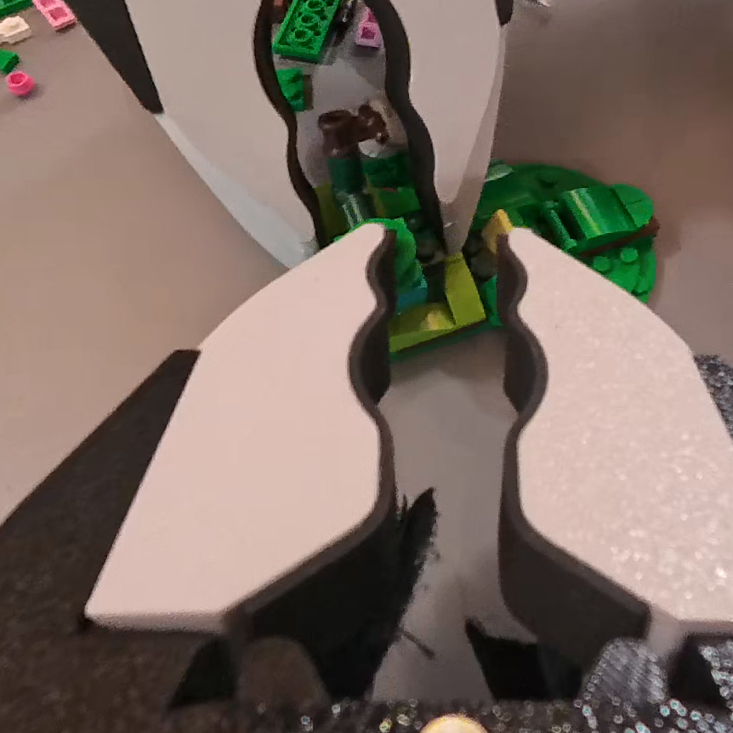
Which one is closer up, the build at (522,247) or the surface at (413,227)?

The build at (522,247)

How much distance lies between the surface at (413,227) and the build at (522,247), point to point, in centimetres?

Approximately 5.8 cm

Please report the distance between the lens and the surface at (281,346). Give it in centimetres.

Approximately 9.8 cm

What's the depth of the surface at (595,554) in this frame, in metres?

Approximately 0.069 m

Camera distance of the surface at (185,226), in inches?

Approximately 8.0 in

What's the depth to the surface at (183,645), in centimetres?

Approximately 6.7 cm

